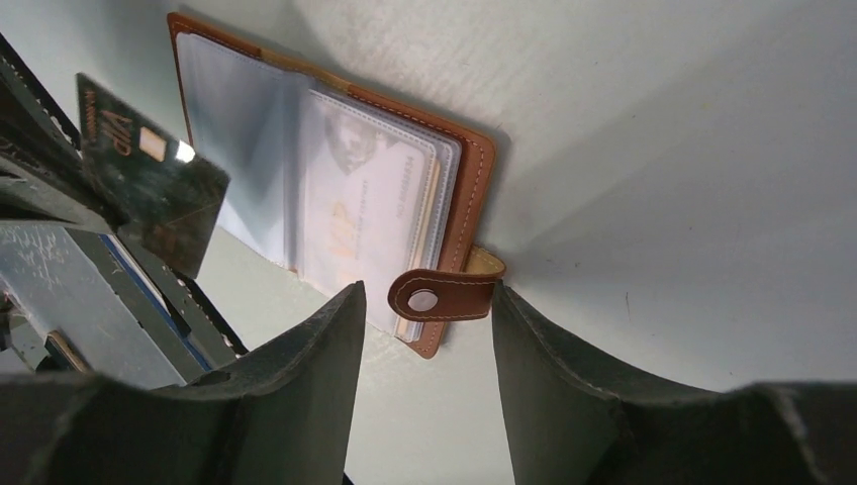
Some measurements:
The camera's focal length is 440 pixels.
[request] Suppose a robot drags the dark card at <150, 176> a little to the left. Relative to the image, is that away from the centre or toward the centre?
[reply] away from the centre
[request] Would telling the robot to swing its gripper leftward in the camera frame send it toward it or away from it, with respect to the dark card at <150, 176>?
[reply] toward it
